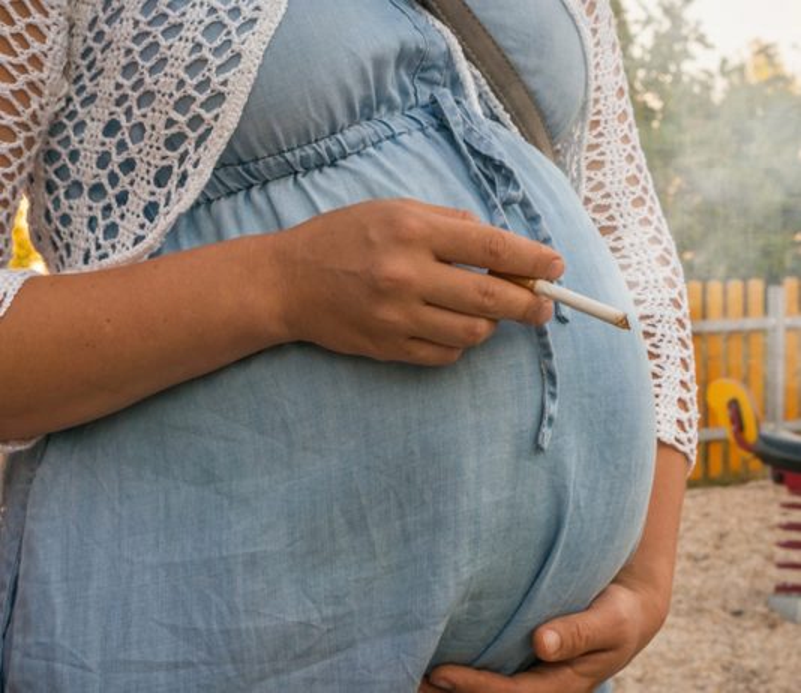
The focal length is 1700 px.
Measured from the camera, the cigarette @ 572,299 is 89.7 cm away.
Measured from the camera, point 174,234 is 96.3 cm away.
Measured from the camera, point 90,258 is 96.1 cm away.
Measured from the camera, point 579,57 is 109.8 cm away.
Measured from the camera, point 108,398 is 91.4 cm away.
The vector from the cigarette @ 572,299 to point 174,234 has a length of 23.1 cm.
